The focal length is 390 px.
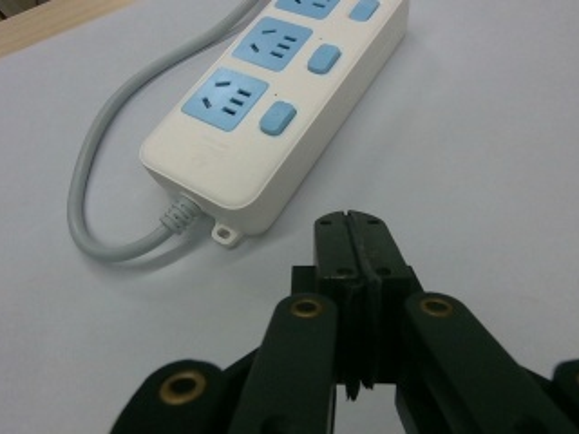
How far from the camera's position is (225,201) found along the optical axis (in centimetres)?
17.0

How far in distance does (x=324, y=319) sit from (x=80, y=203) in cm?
19.4

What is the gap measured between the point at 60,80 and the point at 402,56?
9.07 inches

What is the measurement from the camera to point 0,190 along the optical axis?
239 mm

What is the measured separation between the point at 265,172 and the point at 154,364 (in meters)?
0.10

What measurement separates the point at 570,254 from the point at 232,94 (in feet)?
0.56

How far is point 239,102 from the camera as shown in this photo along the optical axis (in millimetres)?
195

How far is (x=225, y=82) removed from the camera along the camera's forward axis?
0.20 m

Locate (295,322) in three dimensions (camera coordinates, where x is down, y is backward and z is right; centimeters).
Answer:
(1.9, -6.9, 0.1)

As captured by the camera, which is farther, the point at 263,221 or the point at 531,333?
the point at 263,221

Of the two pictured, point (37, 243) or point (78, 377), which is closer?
point (78, 377)

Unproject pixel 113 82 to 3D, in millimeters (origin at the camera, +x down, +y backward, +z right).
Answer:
(-90, -266, -117)

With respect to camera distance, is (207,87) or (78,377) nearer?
(78,377)

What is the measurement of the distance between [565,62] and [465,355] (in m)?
0.22

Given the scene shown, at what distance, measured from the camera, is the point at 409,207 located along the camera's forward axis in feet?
0.60

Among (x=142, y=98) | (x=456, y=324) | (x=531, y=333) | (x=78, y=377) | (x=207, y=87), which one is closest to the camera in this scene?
(x=456, y=324)

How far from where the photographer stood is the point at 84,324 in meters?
0.19

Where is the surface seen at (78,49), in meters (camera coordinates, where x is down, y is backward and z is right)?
(-0.121, -0.291, -0.152)

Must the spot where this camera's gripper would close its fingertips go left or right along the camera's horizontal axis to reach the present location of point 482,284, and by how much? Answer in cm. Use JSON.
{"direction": "right", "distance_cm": 6.4}

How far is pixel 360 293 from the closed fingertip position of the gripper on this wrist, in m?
0.03

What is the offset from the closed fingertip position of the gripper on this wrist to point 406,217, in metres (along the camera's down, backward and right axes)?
(-0.006, -0.069, 0.037)

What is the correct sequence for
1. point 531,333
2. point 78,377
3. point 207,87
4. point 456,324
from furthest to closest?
point 207,87
point 78,377
point 531,333
point 456,324

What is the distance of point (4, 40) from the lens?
358 mm

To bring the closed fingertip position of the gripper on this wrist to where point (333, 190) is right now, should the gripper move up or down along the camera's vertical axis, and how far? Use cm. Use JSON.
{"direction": "up", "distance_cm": 2.0}

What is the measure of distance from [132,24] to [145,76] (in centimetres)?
6.6

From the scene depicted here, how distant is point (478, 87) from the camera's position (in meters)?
0.21

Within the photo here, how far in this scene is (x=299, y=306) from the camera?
75 millimetres
